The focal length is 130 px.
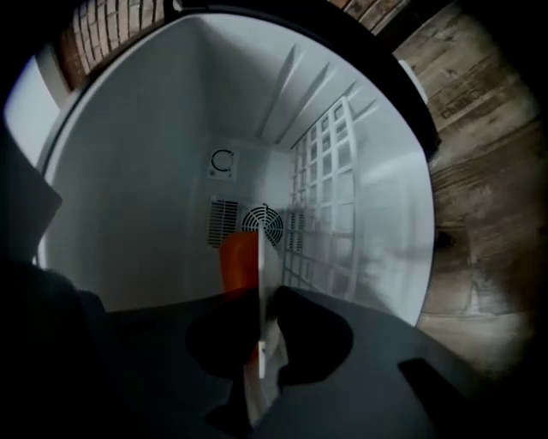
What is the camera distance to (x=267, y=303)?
0.293 ft

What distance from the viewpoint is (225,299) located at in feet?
0.224
